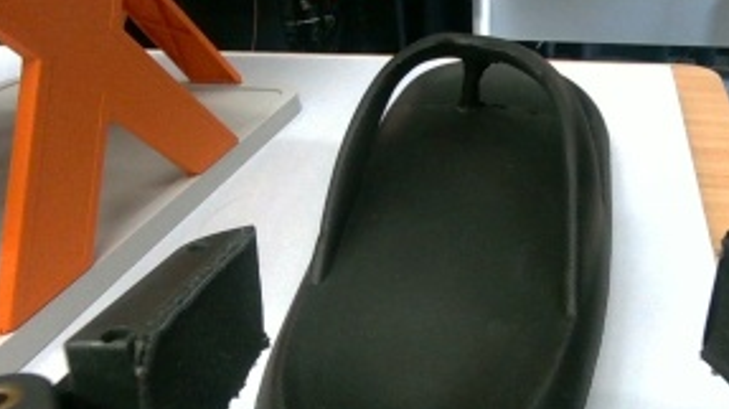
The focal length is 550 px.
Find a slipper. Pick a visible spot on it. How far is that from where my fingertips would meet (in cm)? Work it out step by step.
Where the fingertips would meet: pixel (471, 265), depth ≈ 11.2 cm
Slipper: pixel (430, 367), depth ≈ 15.2 cm
Ahead = object depth - fingertip depth = 15.2 - 11.2 = 4.0 cm
Right of the fingertips ≈ -0.8 cm
Down from the fingertips ≈ 3.0 cm
Total distance = √(ahead² + right² + down²) = √(4.0² + (-0.8)² + 3.0²) = 5.1 cm
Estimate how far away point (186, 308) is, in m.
0.074
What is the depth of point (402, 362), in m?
0.154
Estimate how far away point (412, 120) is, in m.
0.287
